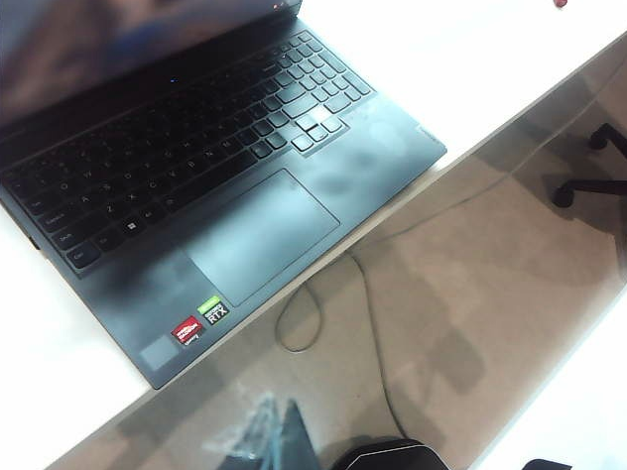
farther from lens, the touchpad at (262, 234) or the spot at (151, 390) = touchpad at (262, 234)
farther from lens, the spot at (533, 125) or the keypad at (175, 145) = spot at (533, 125)
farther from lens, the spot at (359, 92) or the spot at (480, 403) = spot at (480, 403)
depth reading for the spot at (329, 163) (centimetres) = 42.7
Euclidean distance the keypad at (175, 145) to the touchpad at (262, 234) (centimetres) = 11.4
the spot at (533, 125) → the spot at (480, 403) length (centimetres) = 115.4
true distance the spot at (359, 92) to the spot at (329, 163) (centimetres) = 10.9
